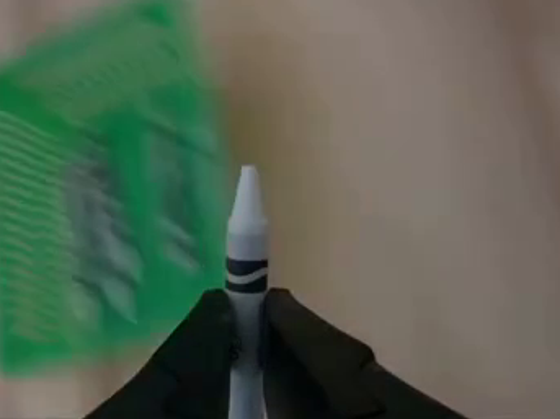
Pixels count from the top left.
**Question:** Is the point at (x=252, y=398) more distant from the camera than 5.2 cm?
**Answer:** yes

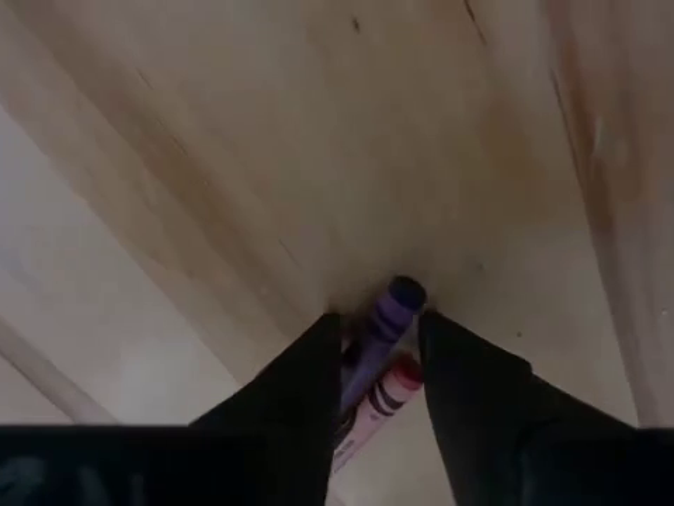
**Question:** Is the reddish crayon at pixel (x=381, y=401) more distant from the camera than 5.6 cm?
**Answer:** yes

